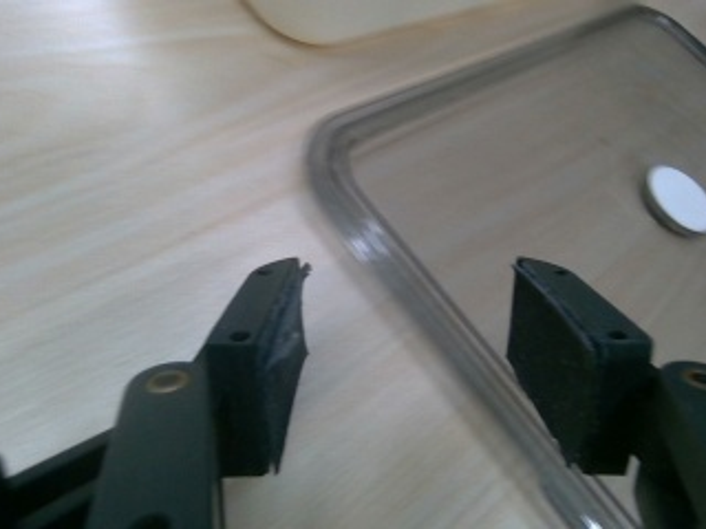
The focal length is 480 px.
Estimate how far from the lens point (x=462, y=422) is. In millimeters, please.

139 millimeters

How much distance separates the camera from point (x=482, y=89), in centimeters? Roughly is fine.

21 centimeters

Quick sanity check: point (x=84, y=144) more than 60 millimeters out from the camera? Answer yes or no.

yes

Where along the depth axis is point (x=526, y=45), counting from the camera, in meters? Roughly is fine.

0.24 meters

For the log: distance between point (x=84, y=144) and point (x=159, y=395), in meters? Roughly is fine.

0.11 meters

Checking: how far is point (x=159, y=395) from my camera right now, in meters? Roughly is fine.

0.07 meters

